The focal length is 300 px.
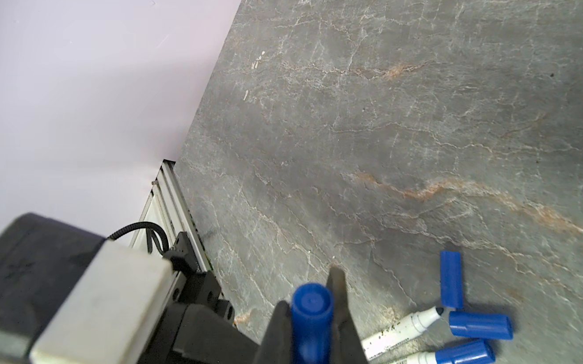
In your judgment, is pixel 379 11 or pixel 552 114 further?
pixel 379 11

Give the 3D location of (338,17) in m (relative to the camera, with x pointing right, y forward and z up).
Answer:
(0.058, 0.342, 0.189)

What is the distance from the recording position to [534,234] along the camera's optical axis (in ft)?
0.60

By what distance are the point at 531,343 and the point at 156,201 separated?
672mm

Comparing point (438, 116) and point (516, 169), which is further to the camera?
point (438, 116)

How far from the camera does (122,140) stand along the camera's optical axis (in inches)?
24.98

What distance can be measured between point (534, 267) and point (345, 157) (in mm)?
171

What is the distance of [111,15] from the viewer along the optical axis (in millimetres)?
509

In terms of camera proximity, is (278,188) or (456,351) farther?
(278,188)

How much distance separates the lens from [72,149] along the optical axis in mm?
604

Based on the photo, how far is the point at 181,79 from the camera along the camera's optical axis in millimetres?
614

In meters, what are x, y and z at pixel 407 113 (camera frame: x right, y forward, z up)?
(0.105, 0.257, 0.058)

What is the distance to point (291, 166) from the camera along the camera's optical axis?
0.37 metres

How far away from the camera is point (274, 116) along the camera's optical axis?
0.41m

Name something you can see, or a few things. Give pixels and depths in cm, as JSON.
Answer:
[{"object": "blue pen cap", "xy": [310, 342], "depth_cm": 8.5}]

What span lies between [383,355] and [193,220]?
385mm

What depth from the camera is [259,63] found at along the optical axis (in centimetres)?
46.1

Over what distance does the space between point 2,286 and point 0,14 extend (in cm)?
58.6
